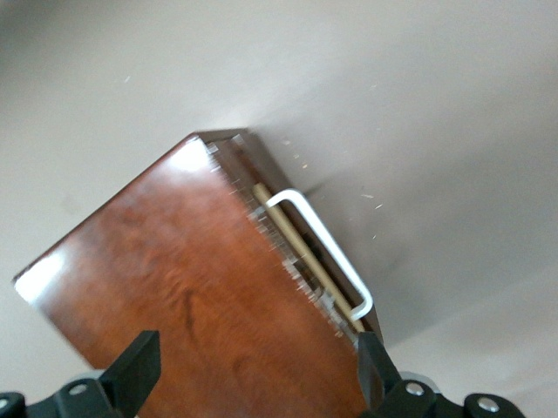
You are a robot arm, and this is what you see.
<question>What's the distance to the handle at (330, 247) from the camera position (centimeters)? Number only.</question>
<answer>35.5</answer>
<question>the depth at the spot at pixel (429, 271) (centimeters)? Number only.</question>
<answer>51.4</answer>
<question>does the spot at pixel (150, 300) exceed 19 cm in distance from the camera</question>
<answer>Yes.</answer>
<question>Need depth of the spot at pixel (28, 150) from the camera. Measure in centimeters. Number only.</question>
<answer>53.6</answer>
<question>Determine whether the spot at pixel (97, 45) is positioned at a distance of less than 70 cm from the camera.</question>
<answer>Yes.</answer>
